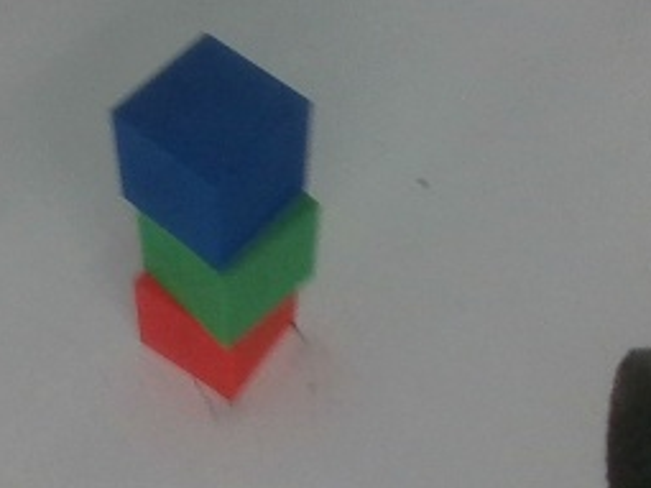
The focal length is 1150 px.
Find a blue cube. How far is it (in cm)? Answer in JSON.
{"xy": [213, 121], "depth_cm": 39.6}
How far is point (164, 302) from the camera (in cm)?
46.1
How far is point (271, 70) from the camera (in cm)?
59.8
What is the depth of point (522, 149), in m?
0.561
